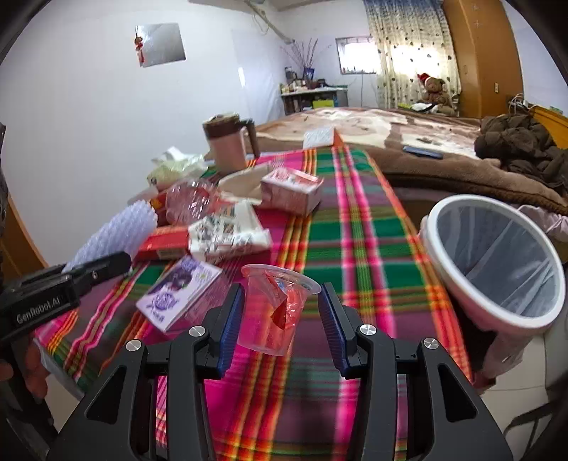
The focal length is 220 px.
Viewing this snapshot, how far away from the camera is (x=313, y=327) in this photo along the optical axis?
0.153 m

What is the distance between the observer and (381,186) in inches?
12.06

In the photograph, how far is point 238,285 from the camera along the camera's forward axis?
10.9 centimetres

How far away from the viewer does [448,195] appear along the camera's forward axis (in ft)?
1.518

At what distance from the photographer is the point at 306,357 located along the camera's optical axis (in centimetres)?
13.5

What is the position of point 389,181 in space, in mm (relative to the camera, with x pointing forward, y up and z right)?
(538, 151, 308)

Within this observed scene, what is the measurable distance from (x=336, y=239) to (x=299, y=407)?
0.558ft

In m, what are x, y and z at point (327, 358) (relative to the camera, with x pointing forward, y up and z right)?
(0.131, -0.084, 0.033)

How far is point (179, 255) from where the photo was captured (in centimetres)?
24.9

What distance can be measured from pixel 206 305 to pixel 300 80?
2867mm

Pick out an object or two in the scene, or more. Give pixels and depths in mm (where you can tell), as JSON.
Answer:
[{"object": "purple packet", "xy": [181, 290], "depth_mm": 160}, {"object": "clear plastic cup", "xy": [273, 319]}, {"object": "white-rimmed trash bin", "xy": [430, 227], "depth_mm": 209}]

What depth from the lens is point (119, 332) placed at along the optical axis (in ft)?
0.549

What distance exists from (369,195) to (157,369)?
0.303 m

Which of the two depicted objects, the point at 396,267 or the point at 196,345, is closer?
the point at 196,345

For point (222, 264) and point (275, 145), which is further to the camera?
point (275, 145)

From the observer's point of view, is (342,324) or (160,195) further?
(160,195)

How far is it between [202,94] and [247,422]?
6.103 ft

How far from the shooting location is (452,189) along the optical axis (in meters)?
0.448
